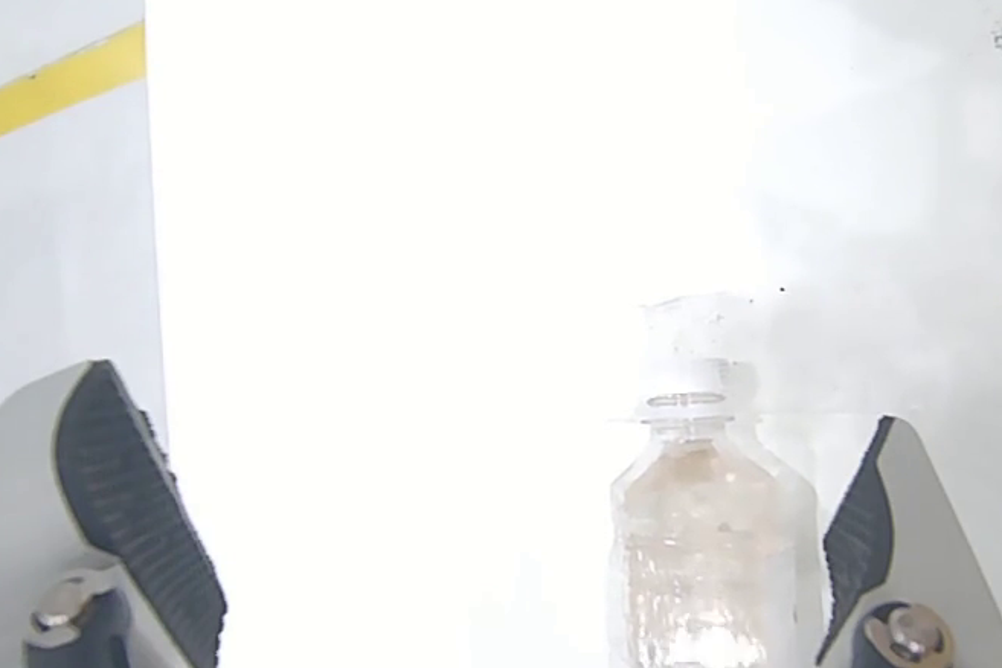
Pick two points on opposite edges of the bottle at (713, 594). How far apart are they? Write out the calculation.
Actual span ≈ 6.9 cm
Endpoints: (613, 594), (795, 594)
Span in the image = 795 - 613 = 182 px
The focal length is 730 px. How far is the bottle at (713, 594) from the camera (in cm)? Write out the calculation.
Distance from the camera = focal length * actual span / span in the image = 730 * 6.9 / 182 = 27.7 cm
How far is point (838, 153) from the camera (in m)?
0.26
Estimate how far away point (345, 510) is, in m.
0.35
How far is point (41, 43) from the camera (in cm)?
135.3
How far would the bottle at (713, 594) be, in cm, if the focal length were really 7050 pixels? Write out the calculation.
Distance from the camera = focal length * actual span / span in the image = 7050 * 6.9 / 182 = 267.3 cm
